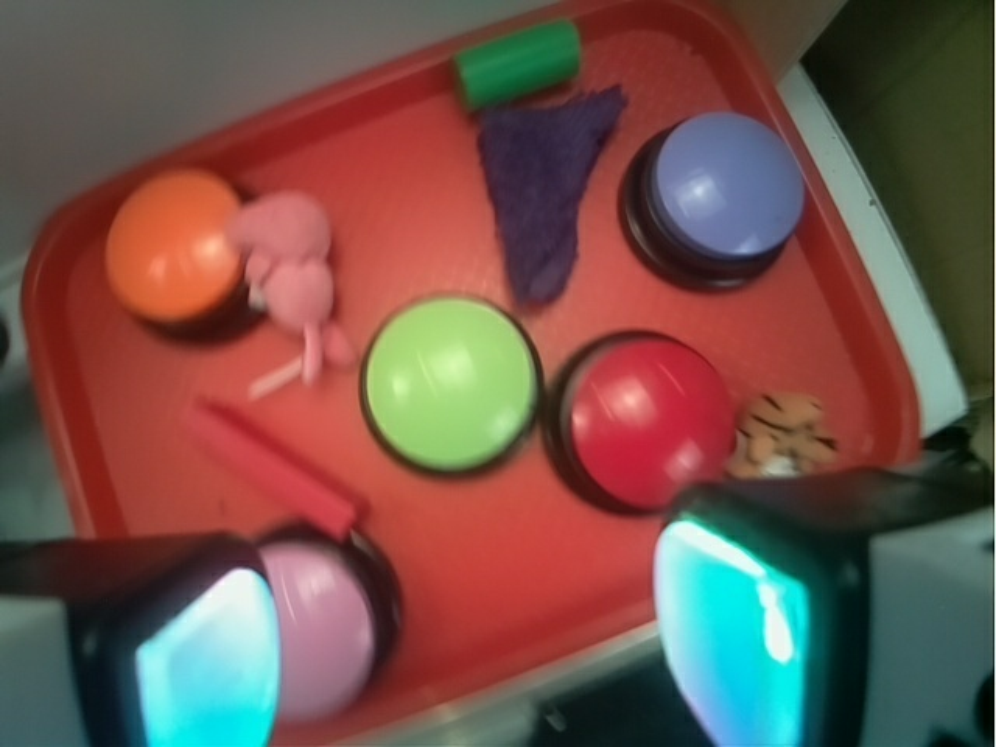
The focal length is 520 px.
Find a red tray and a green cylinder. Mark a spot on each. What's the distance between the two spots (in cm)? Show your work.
Red tray: at (422, 185), depth: about 27.0 cm
Green cylinder: at (517, 61), depth: about 24.9 cm
Offset in the image plane: about 7.5 cm
Depth offset = 27.0 - 24.9 = 2.1 cm
Distance = sqrt(offset in the image plane^2 + depth offset^2) = sqrt(7.5^2 + 2.1^2) = 7.8 cm
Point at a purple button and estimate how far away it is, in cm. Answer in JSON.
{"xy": [721, 189], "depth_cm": 22.9}
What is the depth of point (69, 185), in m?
0.258
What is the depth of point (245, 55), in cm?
23.4
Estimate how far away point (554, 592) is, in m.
0.247
